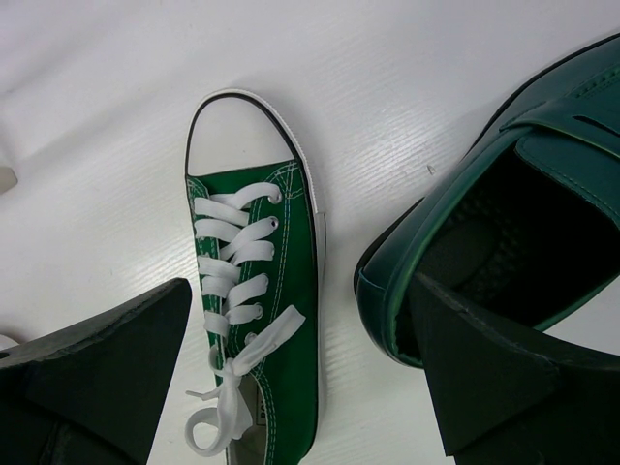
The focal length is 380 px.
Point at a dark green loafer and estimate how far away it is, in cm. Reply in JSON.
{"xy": [515, 232], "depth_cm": 22.7}
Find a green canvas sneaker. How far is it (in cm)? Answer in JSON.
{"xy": [257, 215], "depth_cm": 22.9}
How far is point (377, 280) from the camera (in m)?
0.198
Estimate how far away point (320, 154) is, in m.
0.272
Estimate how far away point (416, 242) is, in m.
0.184
